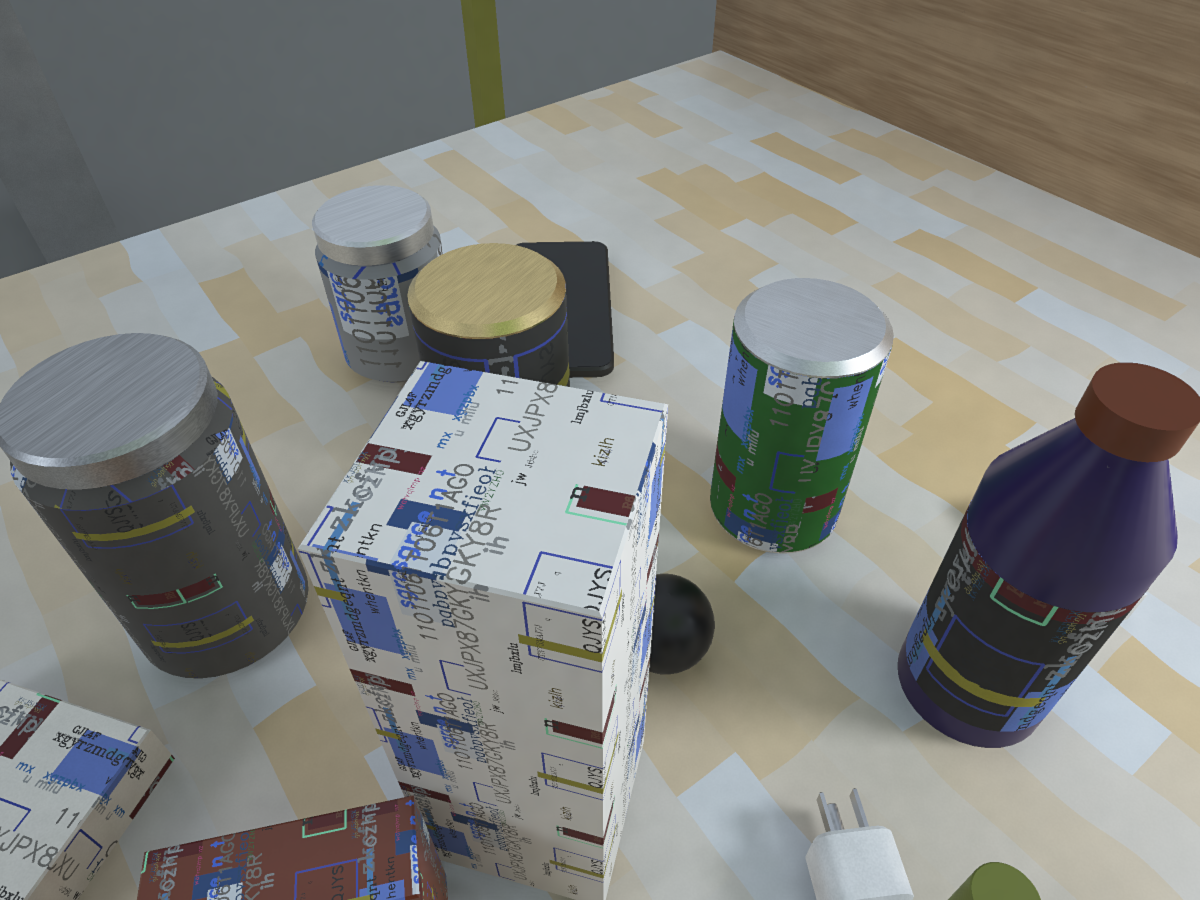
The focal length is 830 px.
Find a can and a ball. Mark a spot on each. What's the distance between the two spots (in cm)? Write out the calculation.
Can: at (795, 410), depth ≈ 34.2 cm
Ball: at (679, 625), depth ≈ 34.0 cm
Difference in the image plane ≈ 10.0 cm
Depth difference = 34.2 − 34.0 = 0.2 cm
Total distance = √(difference in the image plane² + depth difference²) = √(10.0² + 0.2²) = 10.0 cm
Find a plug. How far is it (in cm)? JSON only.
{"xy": [855, 859], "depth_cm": 28.7}
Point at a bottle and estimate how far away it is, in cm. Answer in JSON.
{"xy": [1050, 559], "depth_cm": 26.4}
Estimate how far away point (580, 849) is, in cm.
26.4
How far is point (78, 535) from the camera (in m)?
0.291
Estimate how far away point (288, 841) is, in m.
0.247
